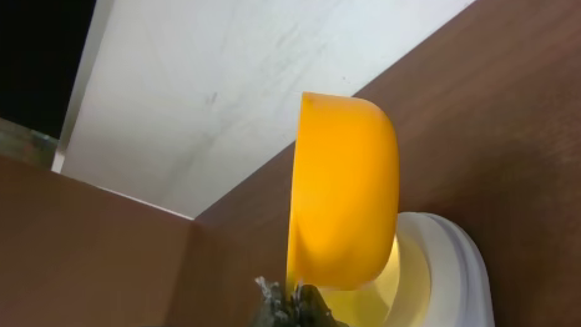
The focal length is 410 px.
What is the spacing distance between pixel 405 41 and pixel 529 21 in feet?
0.558

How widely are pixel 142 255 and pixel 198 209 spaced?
0.179m

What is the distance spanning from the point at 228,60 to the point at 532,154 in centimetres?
43.5

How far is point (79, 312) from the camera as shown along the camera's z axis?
91.6 centimetres

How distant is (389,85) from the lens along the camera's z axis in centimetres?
55.8

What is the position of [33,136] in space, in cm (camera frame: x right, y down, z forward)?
(-65.8, -6.9, 103.8)

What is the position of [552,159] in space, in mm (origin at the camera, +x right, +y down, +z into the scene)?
(206, -3, 313)

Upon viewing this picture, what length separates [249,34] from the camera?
0.565m

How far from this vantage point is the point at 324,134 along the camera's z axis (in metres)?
0.106

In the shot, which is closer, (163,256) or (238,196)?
(238,196)

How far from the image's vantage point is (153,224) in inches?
42.79

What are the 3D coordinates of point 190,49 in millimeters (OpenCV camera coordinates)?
(-150, -171, 605)

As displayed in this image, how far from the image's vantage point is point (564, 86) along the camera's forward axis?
0.328 m

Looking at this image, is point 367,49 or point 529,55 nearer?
point 529,55

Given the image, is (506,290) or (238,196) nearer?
(506,290)

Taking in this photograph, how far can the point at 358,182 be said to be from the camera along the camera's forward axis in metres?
0.103

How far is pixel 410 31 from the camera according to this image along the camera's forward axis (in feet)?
1.709

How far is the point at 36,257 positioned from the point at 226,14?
740mm

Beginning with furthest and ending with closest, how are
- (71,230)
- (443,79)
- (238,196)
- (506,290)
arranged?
(71,230), (238,196), (443,79), (506,290)

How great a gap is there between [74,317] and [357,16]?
0.869 meters

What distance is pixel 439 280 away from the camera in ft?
1.018

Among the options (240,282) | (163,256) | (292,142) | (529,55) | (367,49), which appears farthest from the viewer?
(163,256)

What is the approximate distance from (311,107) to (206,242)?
0.896m
